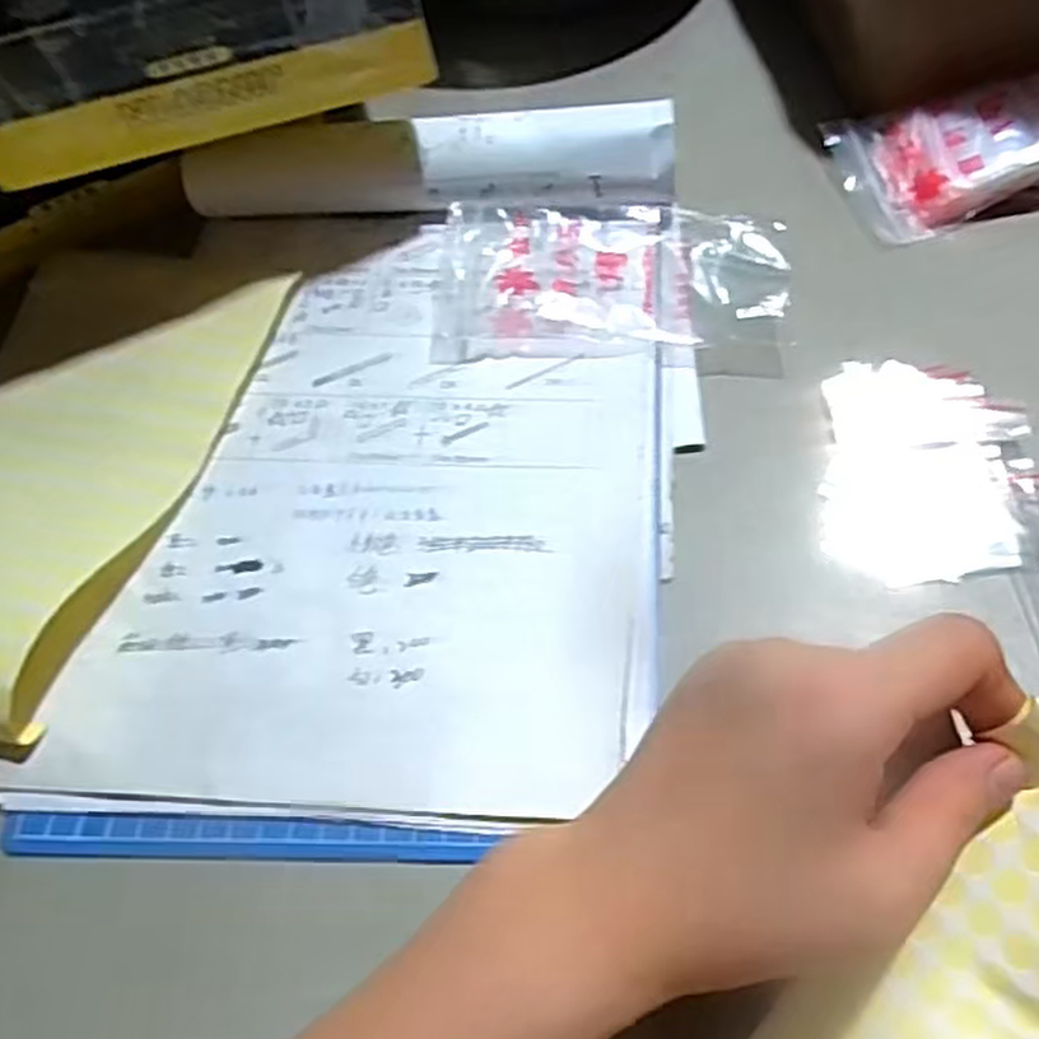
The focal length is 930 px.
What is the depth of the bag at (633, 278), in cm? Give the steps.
Endpoints: (440, 278), (790, 296)
Real size ≈ 15.0 cm
Size in the image = sqrt((790 - 440)^2 + (296 - 278)^2) = 350 px
Distance = focal length * real size / size in the image = 930 * 15.0 / 350 = 39.9 cm
